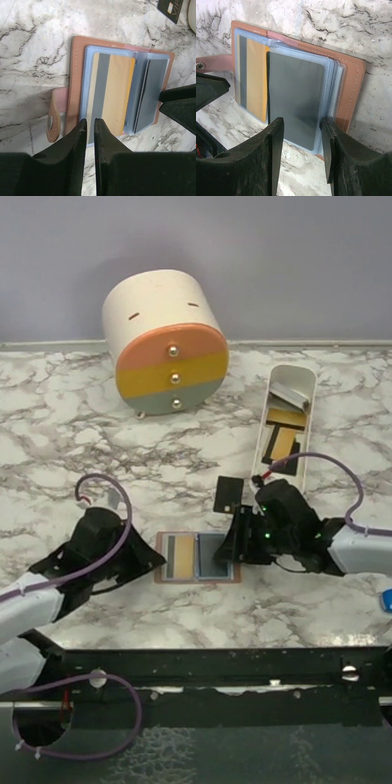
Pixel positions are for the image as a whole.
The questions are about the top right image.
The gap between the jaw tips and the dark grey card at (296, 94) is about 1.0 in.
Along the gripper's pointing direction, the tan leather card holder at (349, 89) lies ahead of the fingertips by 0.3 in.
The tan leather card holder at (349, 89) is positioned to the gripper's right.
